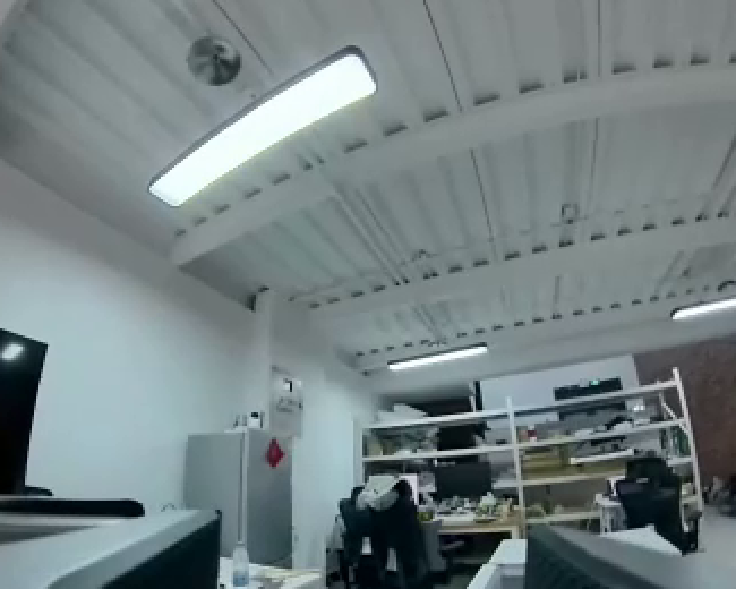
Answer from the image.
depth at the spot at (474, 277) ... 347 centimeters
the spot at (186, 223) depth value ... 267 centimeters
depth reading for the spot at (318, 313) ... 398 centimeters
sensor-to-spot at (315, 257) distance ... 321 centimeters
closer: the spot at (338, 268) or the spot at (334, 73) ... The spot at (334, 73)
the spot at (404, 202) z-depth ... 273 centimeters
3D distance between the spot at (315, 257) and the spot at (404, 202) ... 99 centimeters
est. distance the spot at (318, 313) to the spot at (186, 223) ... 180 centimeters
